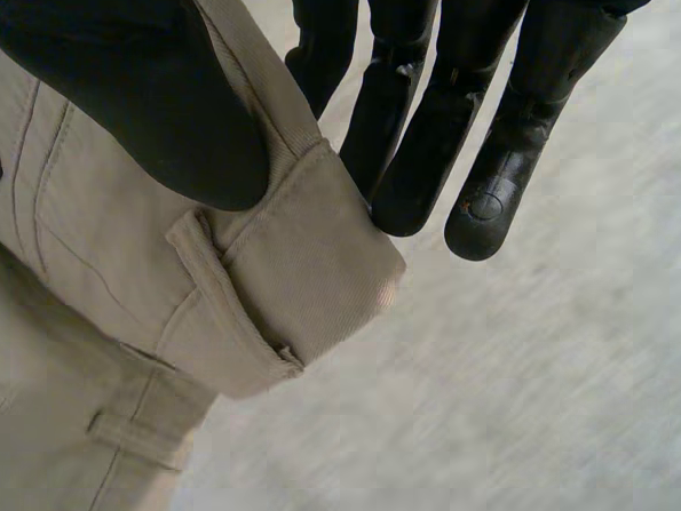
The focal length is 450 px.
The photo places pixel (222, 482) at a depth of 23.3in.
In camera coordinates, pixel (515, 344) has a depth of 23.5in.
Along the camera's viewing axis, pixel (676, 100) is 24.6in out.
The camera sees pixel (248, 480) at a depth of 23.3in.
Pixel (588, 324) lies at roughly 23.4in from the camera.
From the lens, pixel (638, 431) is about 22.7in away.
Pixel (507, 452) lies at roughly 22.9in from the camera.
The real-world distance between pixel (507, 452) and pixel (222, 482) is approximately 14.6in.
